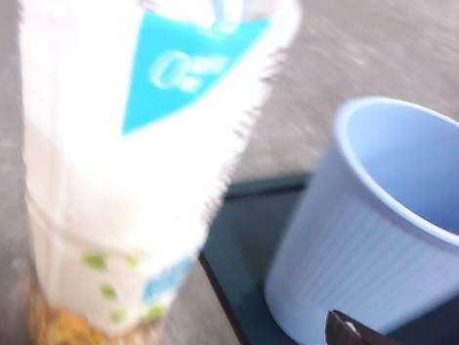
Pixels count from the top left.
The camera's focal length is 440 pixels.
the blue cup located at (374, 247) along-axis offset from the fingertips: 4 cm
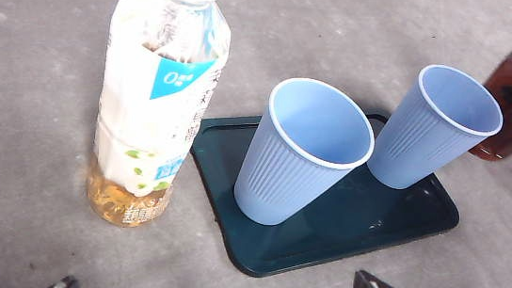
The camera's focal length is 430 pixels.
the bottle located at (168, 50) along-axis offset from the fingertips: 11 cm
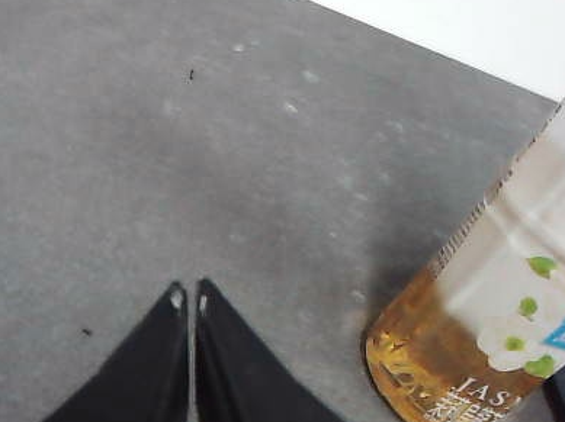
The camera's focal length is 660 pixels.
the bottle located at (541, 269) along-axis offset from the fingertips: 9 cm
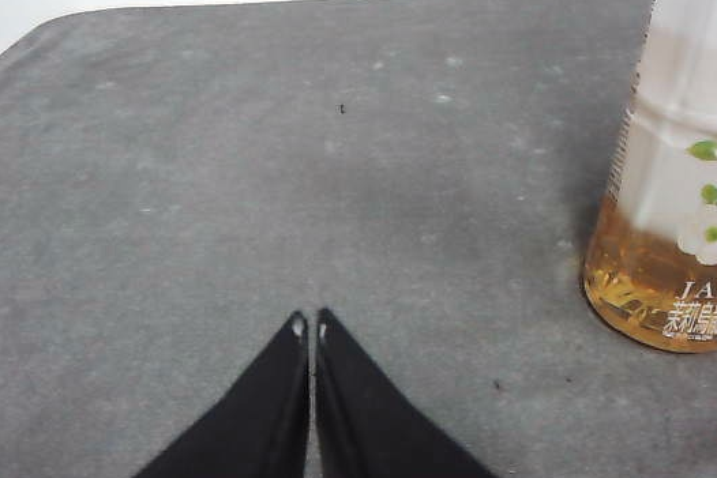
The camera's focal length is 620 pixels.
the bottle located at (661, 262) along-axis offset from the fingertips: 11 cm
